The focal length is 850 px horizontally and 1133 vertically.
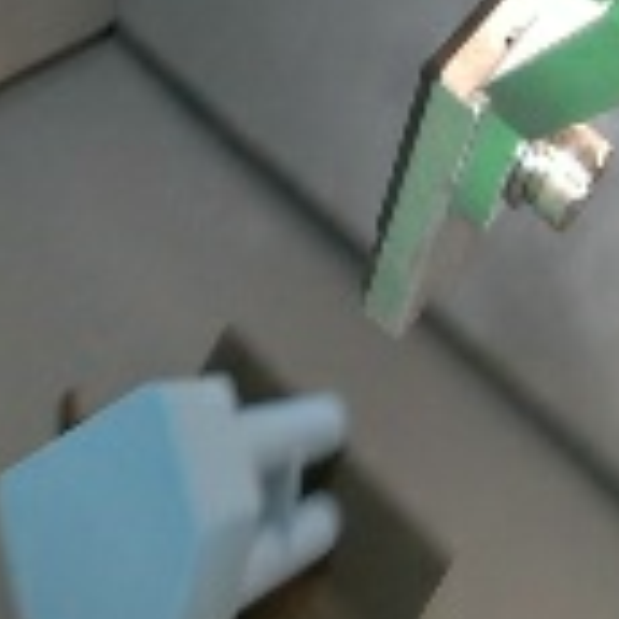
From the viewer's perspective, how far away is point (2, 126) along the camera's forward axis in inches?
18.55

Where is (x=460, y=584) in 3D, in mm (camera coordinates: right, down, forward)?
(63, 89, 391)

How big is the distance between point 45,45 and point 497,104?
446 millimetres

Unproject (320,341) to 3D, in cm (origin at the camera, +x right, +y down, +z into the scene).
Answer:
(0.4, 1.2, 45.0)

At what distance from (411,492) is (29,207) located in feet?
0.74

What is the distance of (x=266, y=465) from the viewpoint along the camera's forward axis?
28.3 centimetres

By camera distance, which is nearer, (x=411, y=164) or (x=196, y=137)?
(x=411, y=164)

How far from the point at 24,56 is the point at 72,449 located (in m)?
0.32

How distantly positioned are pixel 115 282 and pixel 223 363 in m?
0.08

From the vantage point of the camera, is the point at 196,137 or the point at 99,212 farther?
the point at 196,137

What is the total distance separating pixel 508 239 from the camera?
0.47 m

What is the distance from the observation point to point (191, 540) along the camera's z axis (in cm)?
21.6

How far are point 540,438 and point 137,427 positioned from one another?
28.4cm

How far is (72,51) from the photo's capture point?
530mm

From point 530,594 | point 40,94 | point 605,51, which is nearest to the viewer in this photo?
point 605,51

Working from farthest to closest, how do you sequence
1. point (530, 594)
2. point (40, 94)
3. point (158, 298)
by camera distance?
point (40, 94) → point (158, 298) → point (530, 594)

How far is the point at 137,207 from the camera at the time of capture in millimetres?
466

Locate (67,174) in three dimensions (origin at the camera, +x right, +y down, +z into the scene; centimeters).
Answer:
(-13.8, -5.7, 46.5)

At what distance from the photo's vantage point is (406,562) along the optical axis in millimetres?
353

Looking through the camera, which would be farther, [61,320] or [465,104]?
[61,320]

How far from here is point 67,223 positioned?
0.45 meters

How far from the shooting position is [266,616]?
34.5 cm

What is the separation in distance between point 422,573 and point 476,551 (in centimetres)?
6.1
